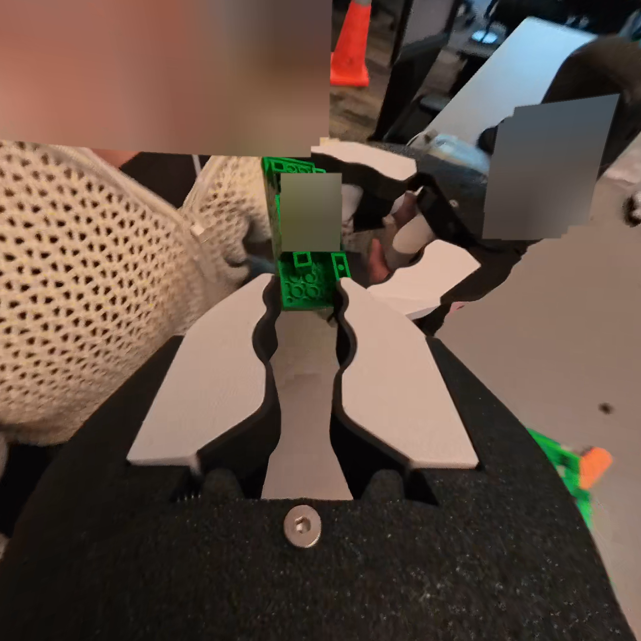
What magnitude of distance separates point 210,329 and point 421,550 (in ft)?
0.237

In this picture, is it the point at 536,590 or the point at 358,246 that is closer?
the point at 536,590

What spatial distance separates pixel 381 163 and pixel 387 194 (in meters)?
0.019

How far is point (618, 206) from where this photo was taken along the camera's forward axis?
1.891 feet

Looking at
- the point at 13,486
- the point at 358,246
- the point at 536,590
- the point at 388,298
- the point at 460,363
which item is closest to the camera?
the point at 536,590

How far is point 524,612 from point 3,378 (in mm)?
270

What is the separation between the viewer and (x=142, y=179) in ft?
0.794

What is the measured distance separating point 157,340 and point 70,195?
5.45 inches

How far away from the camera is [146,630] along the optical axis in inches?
1.61

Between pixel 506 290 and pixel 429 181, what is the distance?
25.4cm

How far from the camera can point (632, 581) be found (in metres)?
0.266

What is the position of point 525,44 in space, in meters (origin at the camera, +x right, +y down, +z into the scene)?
(0.645, -0.875, 0.994)

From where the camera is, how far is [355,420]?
0.235 feet

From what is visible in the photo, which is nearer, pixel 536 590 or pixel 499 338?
pixel 536 590

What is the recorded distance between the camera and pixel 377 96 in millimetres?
2212

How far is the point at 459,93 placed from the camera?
743mm

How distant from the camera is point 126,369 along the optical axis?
271 millimetres

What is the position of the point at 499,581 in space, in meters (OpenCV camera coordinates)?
(0.024, 0.035, 0.047)

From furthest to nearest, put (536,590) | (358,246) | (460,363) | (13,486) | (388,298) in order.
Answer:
(13,486), (358,246), (388,298), (460,363), (536,590)

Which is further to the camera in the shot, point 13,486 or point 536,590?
point 13,486

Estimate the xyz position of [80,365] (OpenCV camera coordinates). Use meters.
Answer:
(-0.175, 0.032, 0.228)

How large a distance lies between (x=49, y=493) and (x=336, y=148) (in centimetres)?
20.2

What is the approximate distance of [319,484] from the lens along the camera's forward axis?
26.6cm
